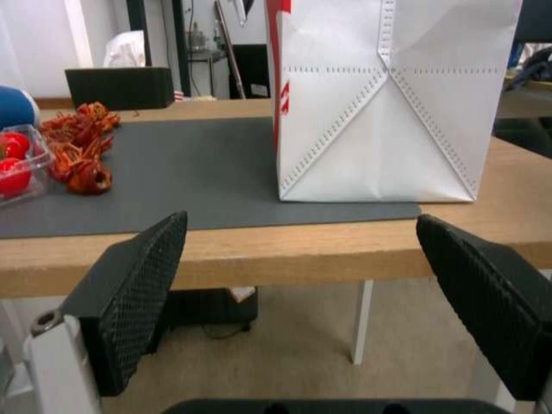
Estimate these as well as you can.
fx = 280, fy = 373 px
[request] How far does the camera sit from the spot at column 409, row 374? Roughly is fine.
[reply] 1166mm
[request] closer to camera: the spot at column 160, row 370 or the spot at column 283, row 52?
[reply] the spot at column 283, row 52
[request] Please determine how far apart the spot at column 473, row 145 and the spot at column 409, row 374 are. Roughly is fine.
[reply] 1120mm
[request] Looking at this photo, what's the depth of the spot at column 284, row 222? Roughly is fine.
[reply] 261mm
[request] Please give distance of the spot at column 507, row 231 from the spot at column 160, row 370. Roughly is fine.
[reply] 1243mm
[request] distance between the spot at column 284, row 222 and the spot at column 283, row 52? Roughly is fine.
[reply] 113mm
